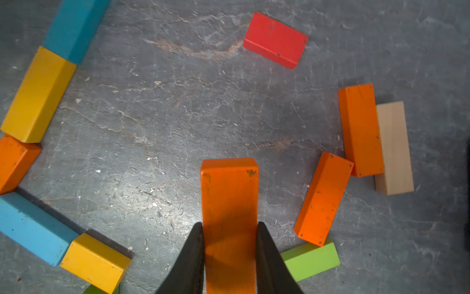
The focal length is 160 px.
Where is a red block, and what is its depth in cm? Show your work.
Position in the image: (273, 40)
Edges: (248, 28), (301, 53)
Apparent span = sqrt((301 - 248)^2 + (53 - 28)^2) = 59 px
True span: about 6.1 cm
Distance from the camera = focal length * true span / apparent span = 160 * 6.1 / 59 = 16.5 cm
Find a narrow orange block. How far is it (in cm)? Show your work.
Position in the image: (229, 177)
Edges: (203, 226), (256, 226)
Apparent span = 256 - 203 = 53 px
True span: about 2.8 cm
Distance from the camera = focal length * true span / apparent span = 160 * 2.8 / 53 = 8.5 cm
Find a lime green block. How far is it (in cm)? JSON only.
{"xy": [309, 259], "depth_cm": 17.9}
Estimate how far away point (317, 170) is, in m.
0.184
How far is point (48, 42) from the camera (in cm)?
17.0
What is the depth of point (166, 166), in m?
0.186
